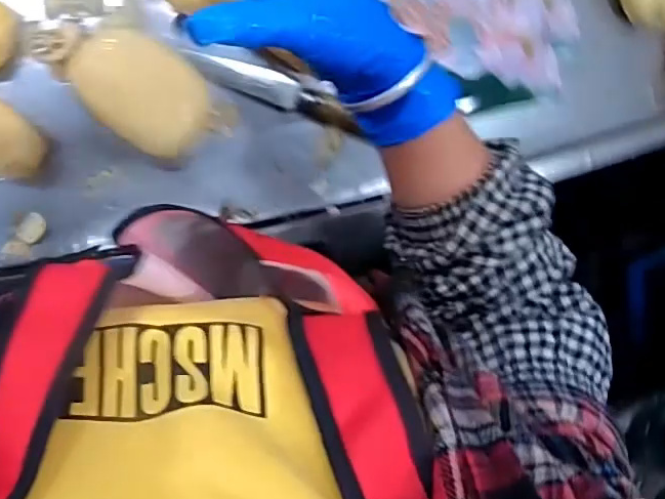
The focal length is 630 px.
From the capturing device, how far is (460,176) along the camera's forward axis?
0.353 m

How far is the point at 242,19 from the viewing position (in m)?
0.277

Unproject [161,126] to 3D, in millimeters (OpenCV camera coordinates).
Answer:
(-134, -97, 479)

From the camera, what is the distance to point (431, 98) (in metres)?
0.334

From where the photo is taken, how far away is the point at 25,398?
0.612ft

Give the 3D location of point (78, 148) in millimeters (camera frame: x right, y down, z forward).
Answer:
(-218, -86, 508)

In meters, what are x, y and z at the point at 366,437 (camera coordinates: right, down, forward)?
(0.015, 0.064, 0.211)

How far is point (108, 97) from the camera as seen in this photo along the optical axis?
1.520 ft

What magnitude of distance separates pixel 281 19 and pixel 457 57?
0.326m

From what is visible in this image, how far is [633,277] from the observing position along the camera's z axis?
856 mm

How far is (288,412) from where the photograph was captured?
0.754 feet

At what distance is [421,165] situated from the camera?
0.357 m

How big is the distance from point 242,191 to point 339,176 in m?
0.090

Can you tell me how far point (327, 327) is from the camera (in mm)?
234
